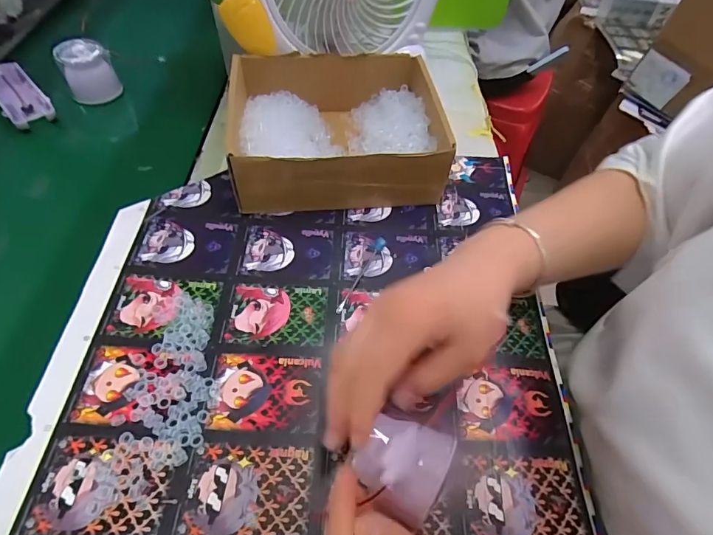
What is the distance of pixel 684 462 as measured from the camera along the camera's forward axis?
200 mm

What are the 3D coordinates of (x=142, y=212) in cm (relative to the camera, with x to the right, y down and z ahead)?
(-20.2, -5.2, 39.4)

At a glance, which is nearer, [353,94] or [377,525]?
[377,525]

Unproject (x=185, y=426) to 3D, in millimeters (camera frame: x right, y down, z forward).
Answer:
(-120, 112, 291)

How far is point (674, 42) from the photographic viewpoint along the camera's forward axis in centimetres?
84.7

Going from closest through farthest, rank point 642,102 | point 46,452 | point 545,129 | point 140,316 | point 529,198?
point 46,452 < point 140,316 < point 642,102 < point 545,129 < point 529,198

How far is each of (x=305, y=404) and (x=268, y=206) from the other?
194 mm

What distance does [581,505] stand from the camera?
27.8 cm

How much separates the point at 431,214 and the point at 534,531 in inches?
10.99

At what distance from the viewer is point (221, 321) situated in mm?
343

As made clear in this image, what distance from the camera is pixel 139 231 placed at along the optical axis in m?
0.384

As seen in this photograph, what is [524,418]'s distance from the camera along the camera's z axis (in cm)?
30.4

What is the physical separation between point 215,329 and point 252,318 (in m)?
0.030

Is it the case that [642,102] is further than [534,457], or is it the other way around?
[642,102]

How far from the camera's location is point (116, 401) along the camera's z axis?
300 mm

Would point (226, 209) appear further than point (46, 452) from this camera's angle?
Yes

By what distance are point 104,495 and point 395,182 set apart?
0.329 metres

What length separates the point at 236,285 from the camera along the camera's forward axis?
365mm

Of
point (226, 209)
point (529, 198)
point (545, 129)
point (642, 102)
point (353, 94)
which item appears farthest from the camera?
point (529, 198)

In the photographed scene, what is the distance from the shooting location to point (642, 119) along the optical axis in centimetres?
92.1

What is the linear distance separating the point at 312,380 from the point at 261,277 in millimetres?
107

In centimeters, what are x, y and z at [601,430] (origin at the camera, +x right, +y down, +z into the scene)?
(15.7, 10.4, 26.2)

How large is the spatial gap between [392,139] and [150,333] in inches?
11.66
